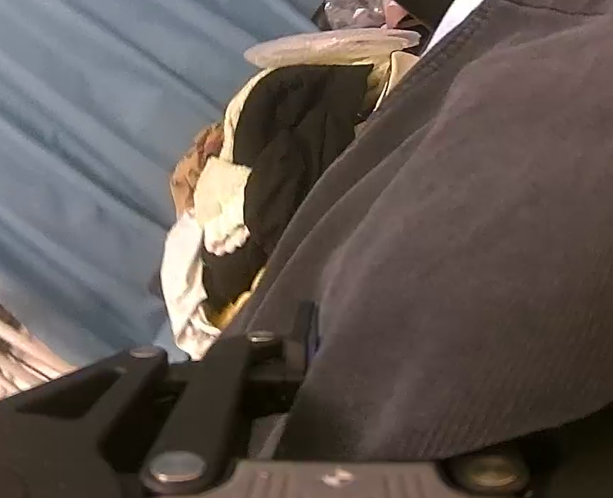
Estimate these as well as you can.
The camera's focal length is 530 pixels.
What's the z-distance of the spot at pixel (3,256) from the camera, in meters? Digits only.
1.21
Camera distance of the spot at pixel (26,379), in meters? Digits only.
1.11
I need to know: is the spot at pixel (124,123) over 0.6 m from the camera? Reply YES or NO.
YES
